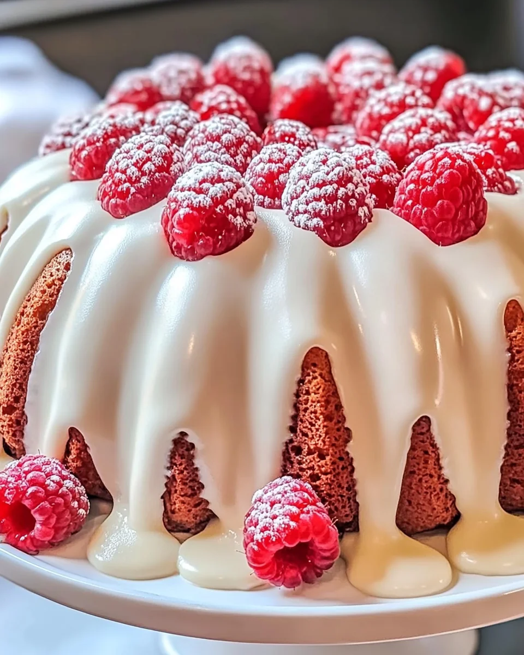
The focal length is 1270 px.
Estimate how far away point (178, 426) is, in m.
0.295
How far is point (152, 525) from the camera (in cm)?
30.4
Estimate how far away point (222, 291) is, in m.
0.298
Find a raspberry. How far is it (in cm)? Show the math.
Location: (289, 534)
Edges: (278, 478), (298, 584)
Size in the image = sqrt((298 - 278)**2 + (584 - 478)**2) = 108 px
Actual size ~ 2.4 cm
Depth = focal length * actual size / size in the image = 1270 * 2.4 / 108 = 28.2 cm
